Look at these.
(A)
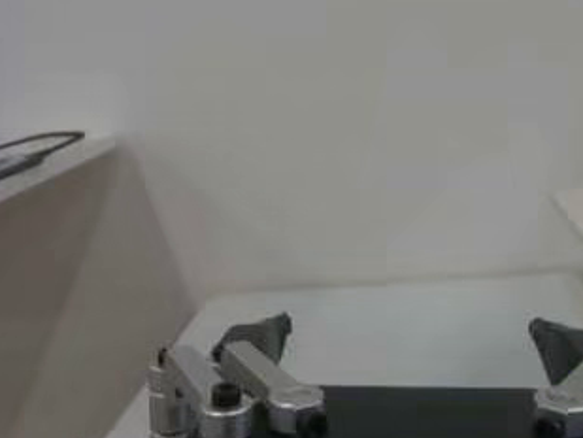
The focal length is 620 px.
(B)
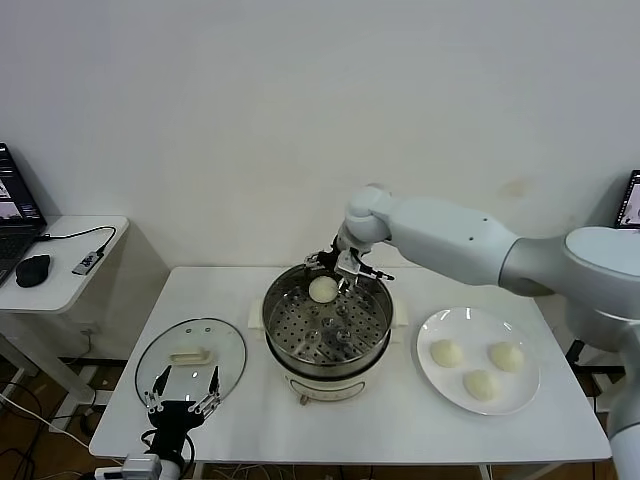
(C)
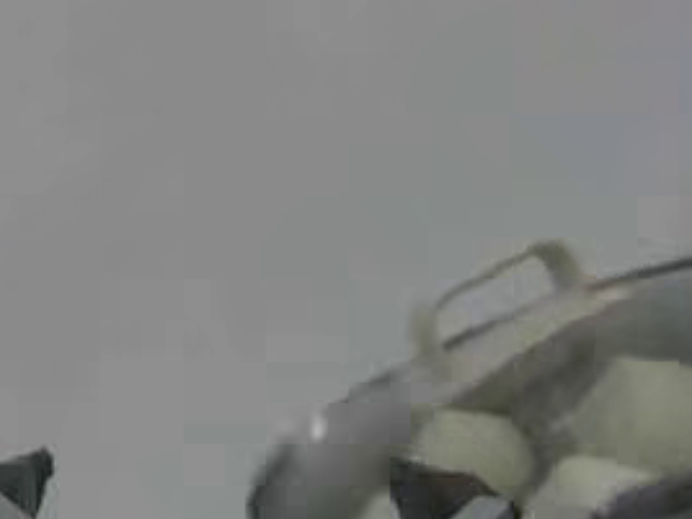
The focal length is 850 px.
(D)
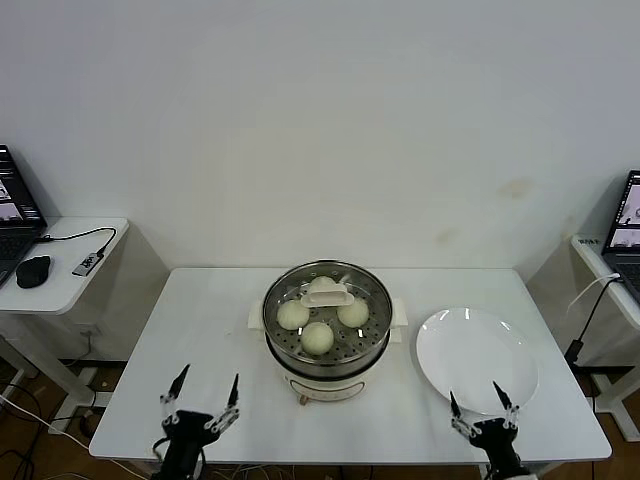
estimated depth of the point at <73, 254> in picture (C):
674 millimeters
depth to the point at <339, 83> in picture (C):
740 millimeters
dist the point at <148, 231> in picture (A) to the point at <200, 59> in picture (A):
219 millimeters
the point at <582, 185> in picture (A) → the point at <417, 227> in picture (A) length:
348 millimeters
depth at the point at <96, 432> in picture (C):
678 millimeters
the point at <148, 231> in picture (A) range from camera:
781 millimeters
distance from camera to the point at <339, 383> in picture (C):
738 millimeters
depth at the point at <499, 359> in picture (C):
529 millimeters
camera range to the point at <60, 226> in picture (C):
671 millimeters
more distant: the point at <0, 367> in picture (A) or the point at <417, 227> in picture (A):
the point at <0, 367> in picture (A)
